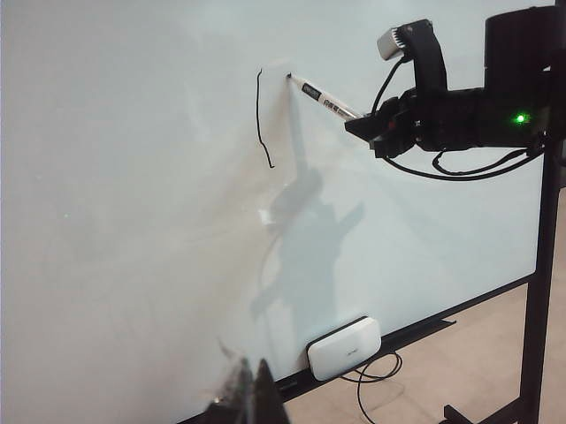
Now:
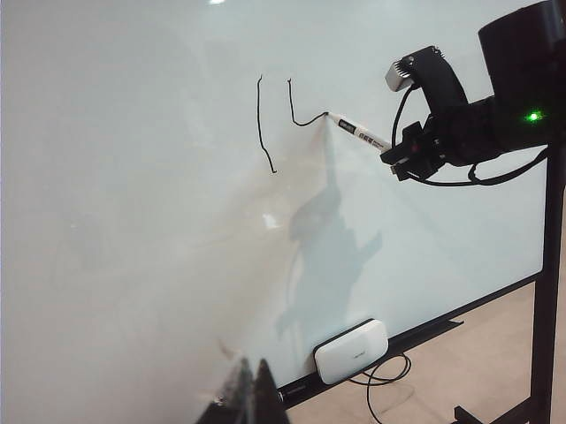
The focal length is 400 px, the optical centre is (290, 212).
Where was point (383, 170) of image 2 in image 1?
[380, 167]
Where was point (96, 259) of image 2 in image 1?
[89, 250]
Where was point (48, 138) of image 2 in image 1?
[42, 126]
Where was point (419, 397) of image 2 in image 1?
[409, 396]
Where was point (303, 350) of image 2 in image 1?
[296, 346]
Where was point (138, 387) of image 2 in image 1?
[129, 380]
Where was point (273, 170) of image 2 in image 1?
[271, 165]
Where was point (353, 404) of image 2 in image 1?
[343, 400]
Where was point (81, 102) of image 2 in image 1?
[77, 90]
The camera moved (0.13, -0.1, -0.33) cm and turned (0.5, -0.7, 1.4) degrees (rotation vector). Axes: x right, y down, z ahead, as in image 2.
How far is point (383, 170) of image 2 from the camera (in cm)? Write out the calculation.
Match in image 1: (380, 167)
Lens distortion: small
With the camera's turn undone = (380, 167) rotated by (-0.5, 0.7, -1.4) degrees = (384, 168)
Disparity in y = 168 − 170 = -2 px, too small to triangulate
Depth by eye ≈ 62.3 cm
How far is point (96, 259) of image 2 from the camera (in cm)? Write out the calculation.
Match in image 1: (89, 250)
Lens distortion: small
With the camera's turn undone = (89, 250) rotated by (-0.5, 0.7, -1.4) degrees = (96, 258)
Disparity in y = 258 − 259 = -1 px, too small to triangulate
Depth by eye ≈ 46.9 cm
